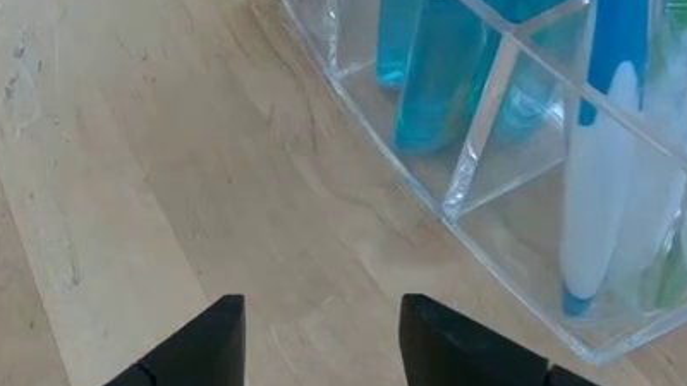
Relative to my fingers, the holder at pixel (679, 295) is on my right.
